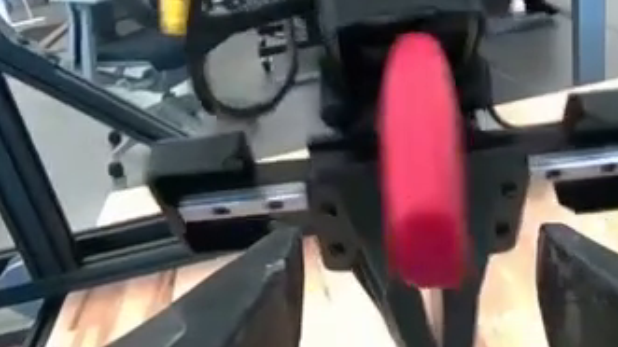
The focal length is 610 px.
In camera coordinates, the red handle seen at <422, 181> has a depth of 11 cm.
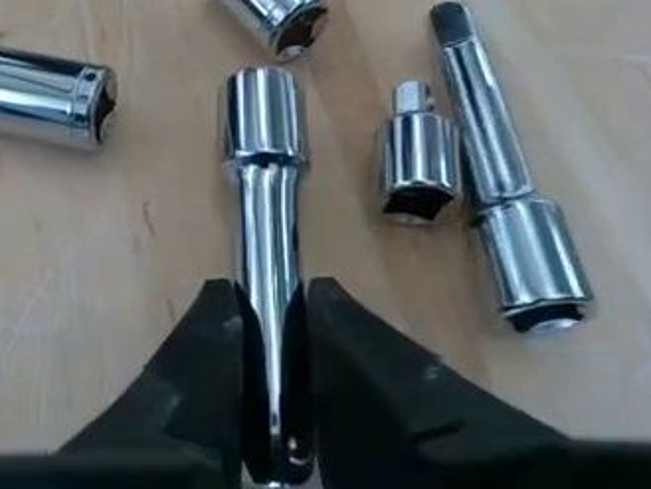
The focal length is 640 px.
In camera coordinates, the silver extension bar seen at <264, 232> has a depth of 10 cm.
